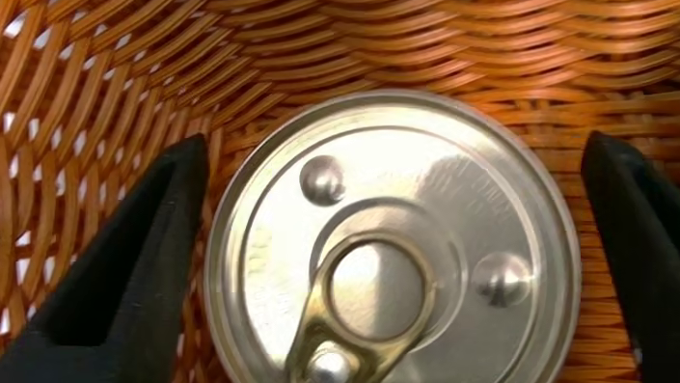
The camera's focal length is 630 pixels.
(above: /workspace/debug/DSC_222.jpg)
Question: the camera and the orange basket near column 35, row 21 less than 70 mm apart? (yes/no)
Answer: No

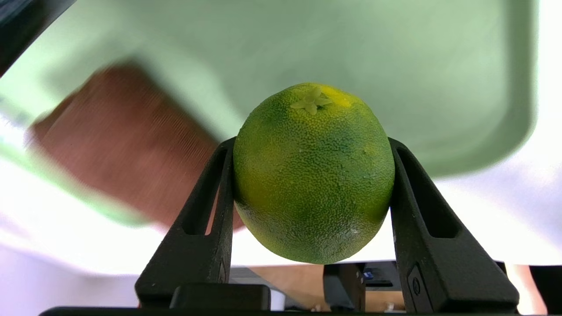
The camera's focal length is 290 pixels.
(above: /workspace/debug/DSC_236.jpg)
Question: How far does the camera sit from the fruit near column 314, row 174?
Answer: 89 mm

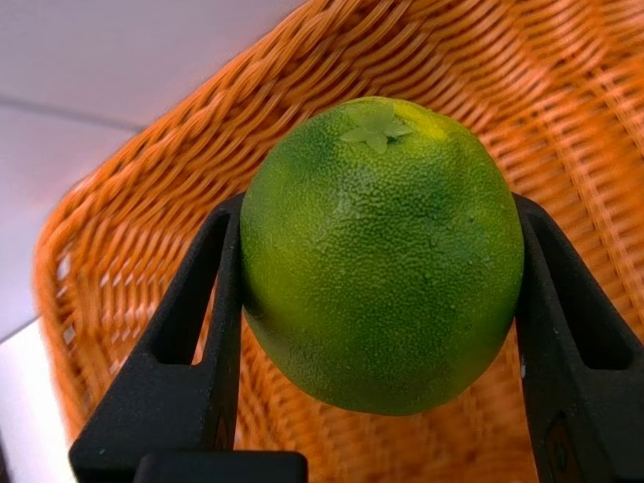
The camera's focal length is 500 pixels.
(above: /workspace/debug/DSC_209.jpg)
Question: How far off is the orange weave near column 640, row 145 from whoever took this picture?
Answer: 169 mm

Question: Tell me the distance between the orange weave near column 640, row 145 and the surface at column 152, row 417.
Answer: 175 mm

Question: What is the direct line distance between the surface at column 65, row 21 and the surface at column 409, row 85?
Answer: 105 mm

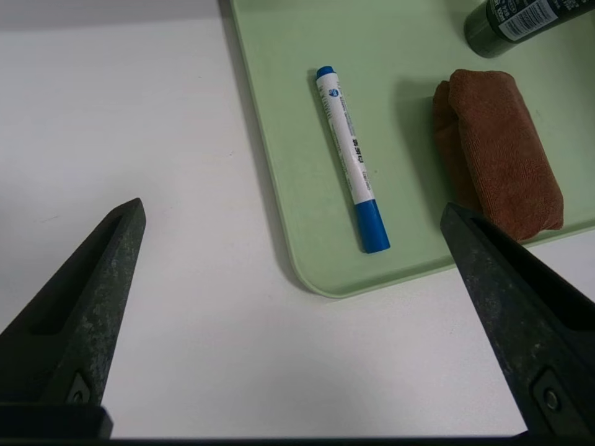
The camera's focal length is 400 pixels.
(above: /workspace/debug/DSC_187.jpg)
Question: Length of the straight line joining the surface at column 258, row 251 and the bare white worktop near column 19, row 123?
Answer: 177 mm

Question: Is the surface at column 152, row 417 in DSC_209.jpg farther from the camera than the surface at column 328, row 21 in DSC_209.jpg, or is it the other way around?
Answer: The surface at column 328, row 21 in DSC_209.jpg

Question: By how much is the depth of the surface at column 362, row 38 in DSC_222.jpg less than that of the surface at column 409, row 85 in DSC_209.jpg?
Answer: 35 mm

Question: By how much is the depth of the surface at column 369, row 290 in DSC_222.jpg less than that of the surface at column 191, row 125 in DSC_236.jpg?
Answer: 50 mm

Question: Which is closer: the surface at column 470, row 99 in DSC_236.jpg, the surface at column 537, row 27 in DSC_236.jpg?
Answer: The surface at column 537, row 27 in DSC_236.jpg

